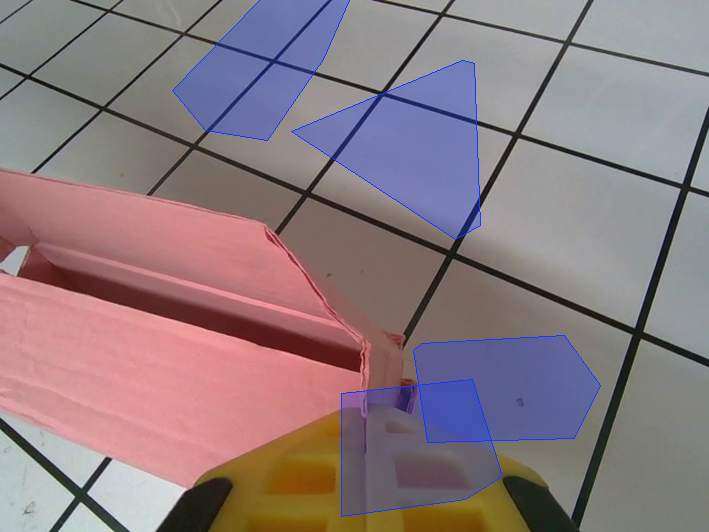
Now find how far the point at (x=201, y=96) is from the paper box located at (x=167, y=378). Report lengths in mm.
278 mm
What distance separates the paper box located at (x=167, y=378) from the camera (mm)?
126 mm
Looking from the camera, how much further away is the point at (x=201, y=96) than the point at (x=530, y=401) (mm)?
134 mm
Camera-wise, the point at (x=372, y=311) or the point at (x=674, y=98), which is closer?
The point at (x=372, y=311)
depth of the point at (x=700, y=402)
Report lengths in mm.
196 mm
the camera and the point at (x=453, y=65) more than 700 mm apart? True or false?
False
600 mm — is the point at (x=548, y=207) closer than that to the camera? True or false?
True
